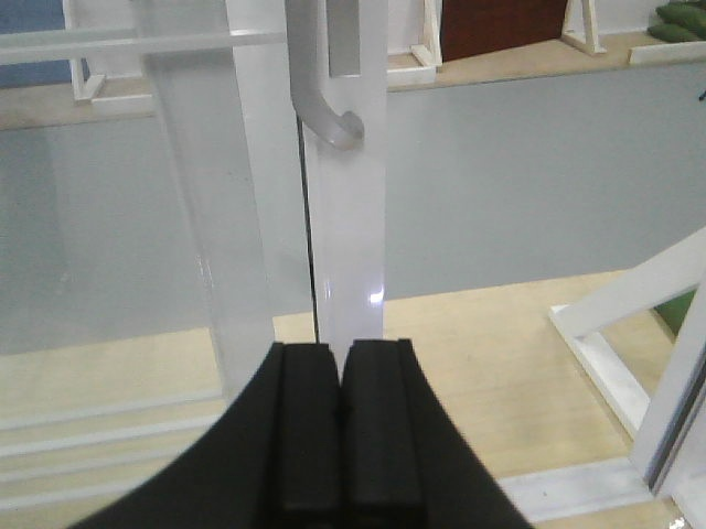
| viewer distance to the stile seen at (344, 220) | 55.6 centimeters |
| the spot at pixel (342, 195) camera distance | 53.7 centimeters |
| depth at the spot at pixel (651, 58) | 285.0 centimeters |
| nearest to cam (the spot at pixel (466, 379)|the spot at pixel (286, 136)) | the spot at pixel (286, 136) |
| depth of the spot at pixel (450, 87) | 274.1 centimeters |
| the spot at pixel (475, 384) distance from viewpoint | 119.4 centimeters |
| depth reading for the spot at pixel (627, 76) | 266.8 centimeters |
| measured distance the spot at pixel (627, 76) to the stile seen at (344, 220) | 264.7 centimeters |
